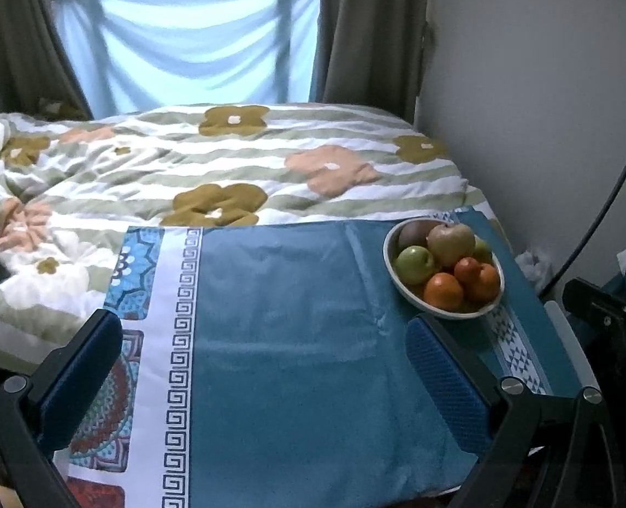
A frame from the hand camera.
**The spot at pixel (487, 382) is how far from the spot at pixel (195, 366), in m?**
Approx. 0.343 m.

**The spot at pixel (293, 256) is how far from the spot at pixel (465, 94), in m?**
Approx. 1.162 m.

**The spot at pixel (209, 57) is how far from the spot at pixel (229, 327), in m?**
Approx. 1.471 m.

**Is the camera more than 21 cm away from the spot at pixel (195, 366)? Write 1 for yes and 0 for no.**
1

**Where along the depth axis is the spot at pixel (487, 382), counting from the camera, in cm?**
Approx. 7.5 cm.

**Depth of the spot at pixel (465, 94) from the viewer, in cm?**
Approx. 118.2 cm.

